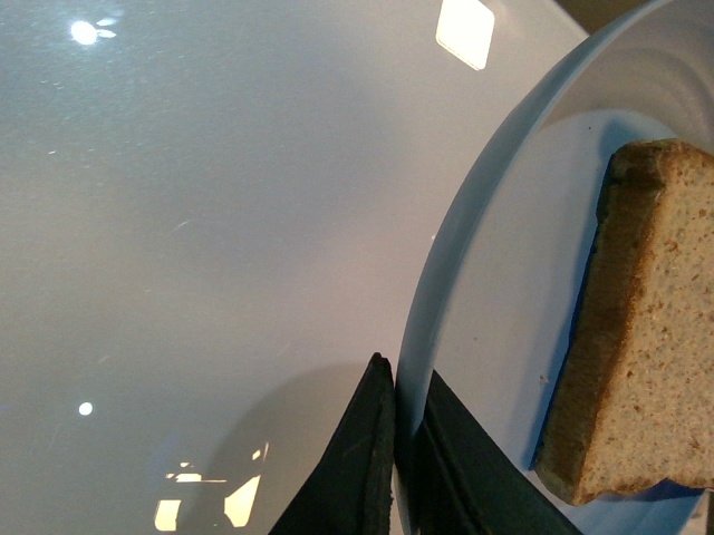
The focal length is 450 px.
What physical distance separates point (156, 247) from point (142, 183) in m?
0.04

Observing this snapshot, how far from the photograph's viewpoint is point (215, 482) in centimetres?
28.8

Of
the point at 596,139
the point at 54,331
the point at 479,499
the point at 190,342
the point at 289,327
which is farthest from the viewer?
the point at 289,327

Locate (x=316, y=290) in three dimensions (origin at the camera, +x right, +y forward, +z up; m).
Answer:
(-0.030, 0.335, -0.012)

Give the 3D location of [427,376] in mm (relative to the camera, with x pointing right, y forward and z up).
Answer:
(13, 82, -19)

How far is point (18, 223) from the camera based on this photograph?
0.23 meters

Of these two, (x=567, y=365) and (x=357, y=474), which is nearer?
(x=357, y=474)

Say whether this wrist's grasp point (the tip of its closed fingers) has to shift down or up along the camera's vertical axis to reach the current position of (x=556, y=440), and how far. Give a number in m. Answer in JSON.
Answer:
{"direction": "down", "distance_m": 0.033}

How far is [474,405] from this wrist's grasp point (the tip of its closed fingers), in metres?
0.04

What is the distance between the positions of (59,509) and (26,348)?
9.1 cm

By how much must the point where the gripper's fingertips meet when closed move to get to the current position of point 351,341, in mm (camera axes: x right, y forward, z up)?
(-13, 251, -32)

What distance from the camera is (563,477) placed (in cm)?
14.1

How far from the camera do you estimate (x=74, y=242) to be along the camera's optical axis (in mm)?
248

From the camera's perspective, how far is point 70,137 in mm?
250

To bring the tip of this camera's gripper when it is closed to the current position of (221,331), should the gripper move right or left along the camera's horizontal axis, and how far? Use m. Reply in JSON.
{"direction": "left", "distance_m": 0.099}

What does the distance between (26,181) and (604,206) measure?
0.903ft

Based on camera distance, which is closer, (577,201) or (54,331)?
(577,201)

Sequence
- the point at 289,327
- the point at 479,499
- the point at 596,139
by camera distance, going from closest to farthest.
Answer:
the point at 479,499
the point at 596,139
the point at 289,327

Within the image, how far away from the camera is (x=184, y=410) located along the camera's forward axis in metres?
0.28

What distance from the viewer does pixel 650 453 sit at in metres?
0.15

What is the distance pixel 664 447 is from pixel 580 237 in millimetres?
82

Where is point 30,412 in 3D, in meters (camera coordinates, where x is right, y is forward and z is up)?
(-0.175, 0.236, -0.075)

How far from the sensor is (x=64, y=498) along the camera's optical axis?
0.24 meters

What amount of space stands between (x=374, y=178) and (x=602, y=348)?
262 millimetres

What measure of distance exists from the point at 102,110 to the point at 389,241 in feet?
0.73

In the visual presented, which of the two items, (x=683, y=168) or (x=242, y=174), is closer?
(x=683, y=168)

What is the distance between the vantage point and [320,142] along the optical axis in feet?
1.12
